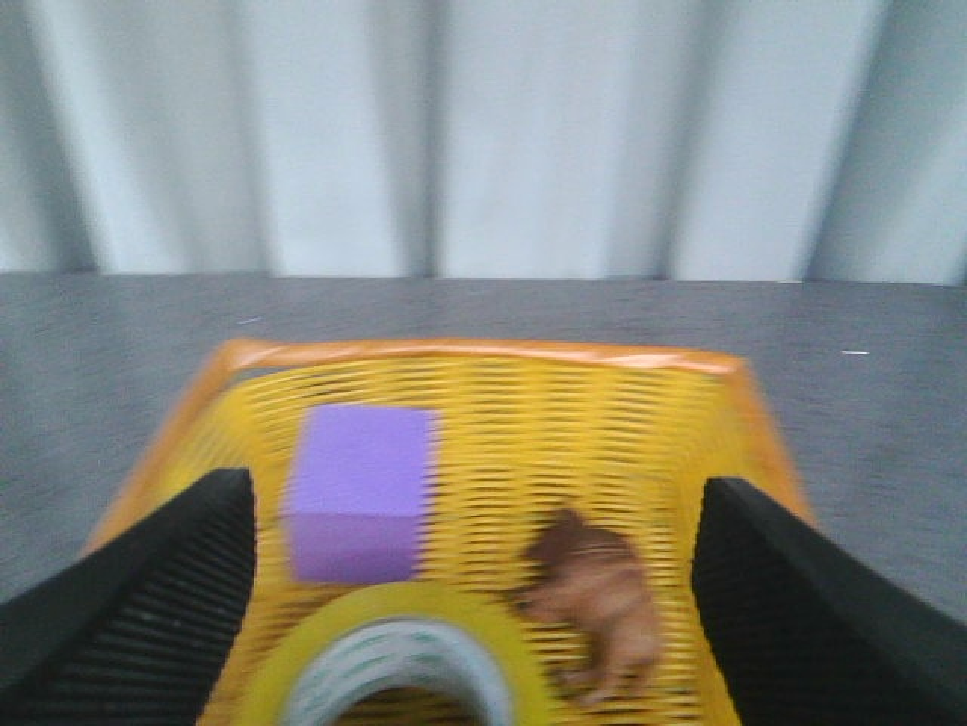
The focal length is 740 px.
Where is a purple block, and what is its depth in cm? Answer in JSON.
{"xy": [360, 469], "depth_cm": 33.6}
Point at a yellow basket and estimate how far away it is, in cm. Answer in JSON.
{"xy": [620, 431], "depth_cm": 41.5}
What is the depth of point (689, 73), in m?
0.509
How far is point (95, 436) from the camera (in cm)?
45.5
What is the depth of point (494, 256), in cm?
57.7
